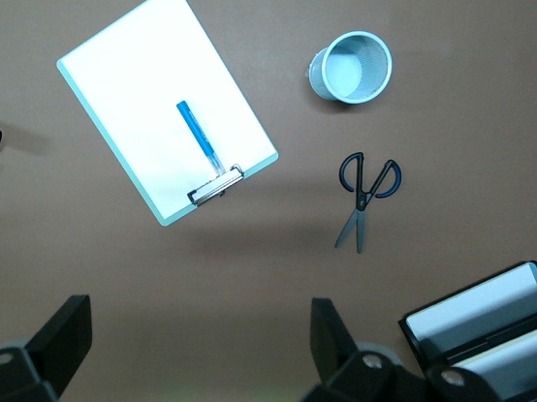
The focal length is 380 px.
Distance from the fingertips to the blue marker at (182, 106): 44.0cm.
